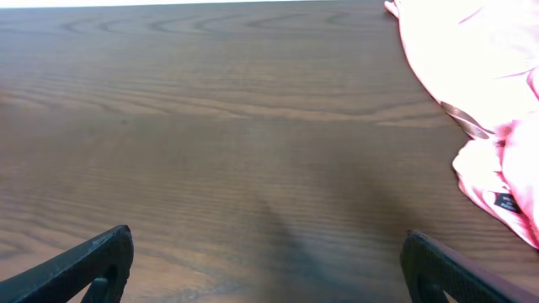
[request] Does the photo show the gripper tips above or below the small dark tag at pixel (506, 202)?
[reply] below
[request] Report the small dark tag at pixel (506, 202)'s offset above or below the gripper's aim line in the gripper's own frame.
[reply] 6 cm down
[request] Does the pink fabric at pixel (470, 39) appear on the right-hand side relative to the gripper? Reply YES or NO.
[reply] YES
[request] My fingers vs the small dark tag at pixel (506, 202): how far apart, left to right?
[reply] 19 cm to the right
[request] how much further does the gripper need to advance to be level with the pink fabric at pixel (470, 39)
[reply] 33 cm
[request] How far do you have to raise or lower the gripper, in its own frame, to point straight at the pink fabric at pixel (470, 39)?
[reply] 6 cm up
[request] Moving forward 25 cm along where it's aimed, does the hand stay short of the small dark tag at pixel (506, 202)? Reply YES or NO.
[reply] NO
